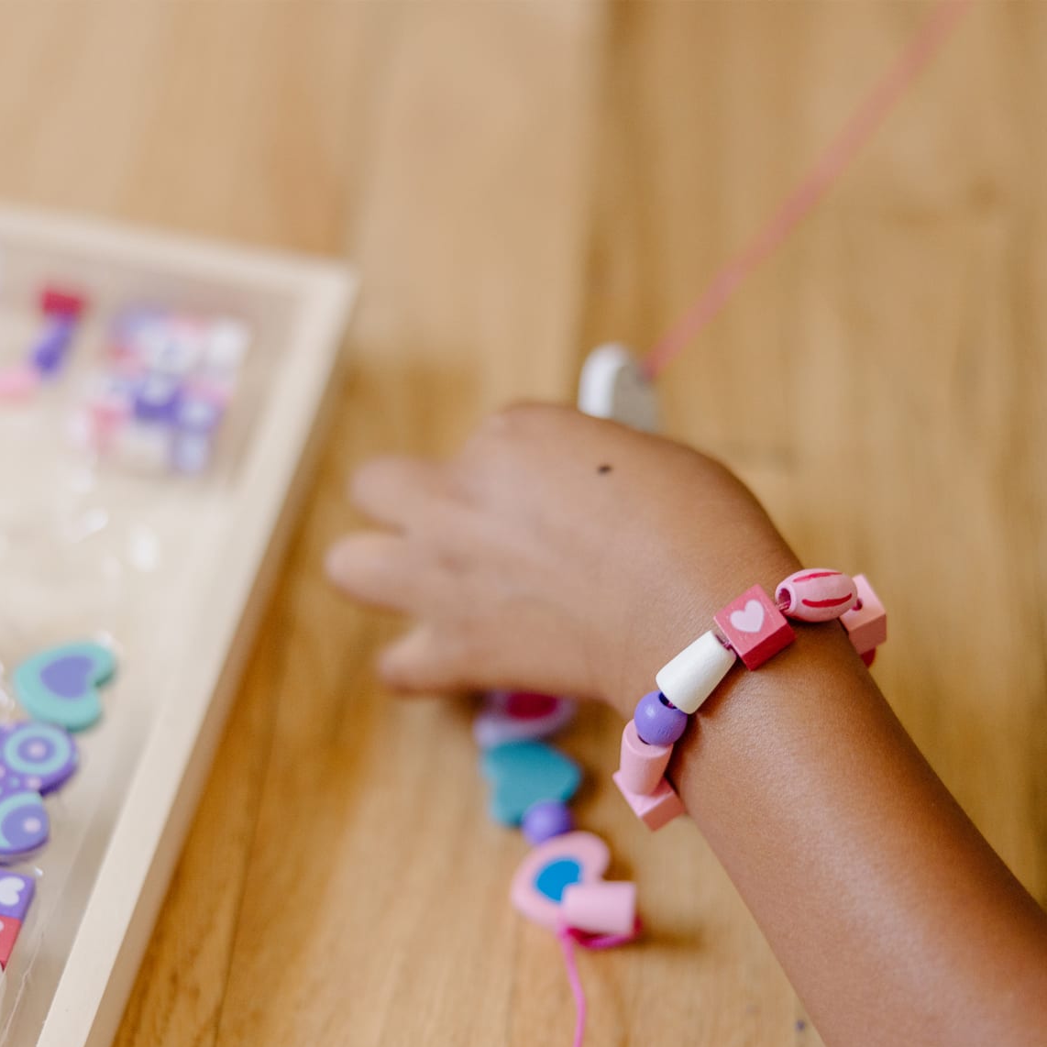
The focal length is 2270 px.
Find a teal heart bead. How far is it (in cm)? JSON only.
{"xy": [64, 684], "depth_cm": 44.4}
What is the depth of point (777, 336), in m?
0.555
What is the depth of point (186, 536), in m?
0.488
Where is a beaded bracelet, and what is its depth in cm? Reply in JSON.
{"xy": [713, 662], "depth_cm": 37.8}
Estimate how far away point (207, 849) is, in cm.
44.2
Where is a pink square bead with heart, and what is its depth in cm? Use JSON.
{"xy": [754, 627], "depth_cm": 37.8}
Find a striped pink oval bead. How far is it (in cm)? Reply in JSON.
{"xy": [816, 594], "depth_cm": 38.1}
